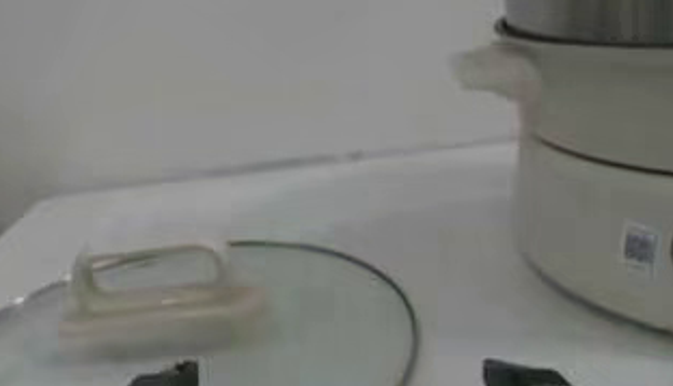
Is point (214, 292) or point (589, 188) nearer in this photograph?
point (589, 188)

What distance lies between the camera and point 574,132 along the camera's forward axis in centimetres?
36.6

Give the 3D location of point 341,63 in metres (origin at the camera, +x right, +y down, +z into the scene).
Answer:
(0.004, -0.127, 0.705)

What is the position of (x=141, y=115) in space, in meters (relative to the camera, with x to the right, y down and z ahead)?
(-0.200, -0.079, 0.718)

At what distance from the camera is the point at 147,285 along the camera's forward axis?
0.423m

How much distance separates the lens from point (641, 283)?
0.351 metres

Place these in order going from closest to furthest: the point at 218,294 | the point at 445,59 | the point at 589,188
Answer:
the point at 589,188 < the point at 218,294 < the point at 445,59

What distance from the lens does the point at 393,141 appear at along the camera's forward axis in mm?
732

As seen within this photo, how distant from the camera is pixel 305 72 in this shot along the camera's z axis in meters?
0.707

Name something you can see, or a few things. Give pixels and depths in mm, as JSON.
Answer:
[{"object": "cover", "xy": [300, 335], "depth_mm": 407}]

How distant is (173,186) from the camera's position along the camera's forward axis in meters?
0.715

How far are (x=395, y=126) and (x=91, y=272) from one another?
1.322 feet

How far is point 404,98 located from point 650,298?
40.4 cm

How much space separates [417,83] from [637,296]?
39.7 cm

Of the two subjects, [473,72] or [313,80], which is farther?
[313,80]

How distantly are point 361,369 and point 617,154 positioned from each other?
166 mm

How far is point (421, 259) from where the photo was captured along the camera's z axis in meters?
0.488

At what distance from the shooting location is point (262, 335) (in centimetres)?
41.2
